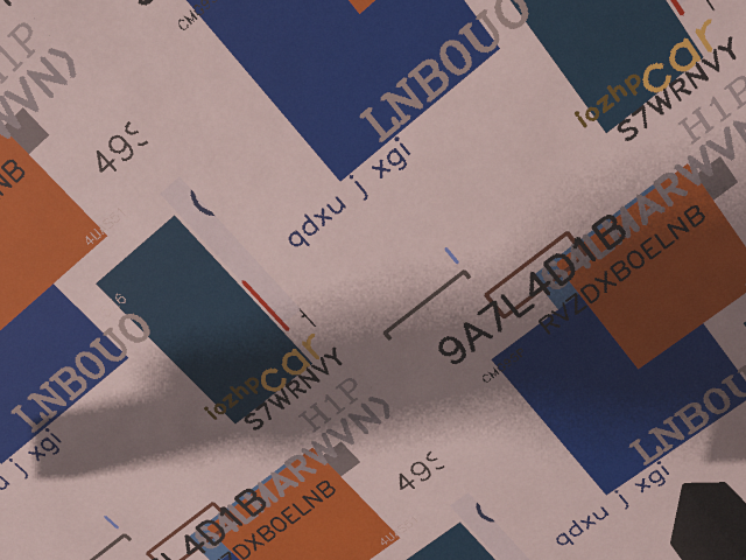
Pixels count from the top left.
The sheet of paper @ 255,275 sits 3.7 centimetres from the gripper's fingertips.
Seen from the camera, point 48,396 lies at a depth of 13.2 centimetres.
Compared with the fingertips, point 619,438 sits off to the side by 4.9 centimetres right.
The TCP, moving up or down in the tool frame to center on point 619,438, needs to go 0.3 centimetres up.
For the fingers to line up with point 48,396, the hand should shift 4.2 centimetres left.
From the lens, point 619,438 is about 13.6 centimetres away.
